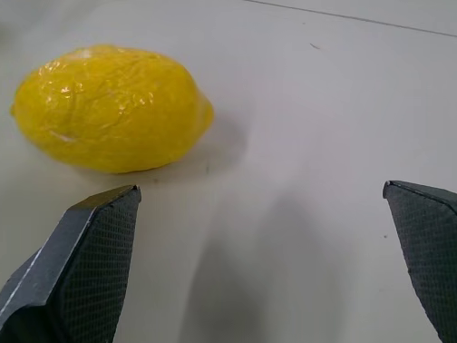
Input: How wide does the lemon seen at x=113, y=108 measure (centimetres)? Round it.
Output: The lemon seen at x=113, y=108: about 5 cm.
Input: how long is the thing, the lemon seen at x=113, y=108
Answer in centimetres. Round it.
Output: I'd say 8 cm.
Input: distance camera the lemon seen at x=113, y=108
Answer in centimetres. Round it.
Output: About 13 cm from the camera.
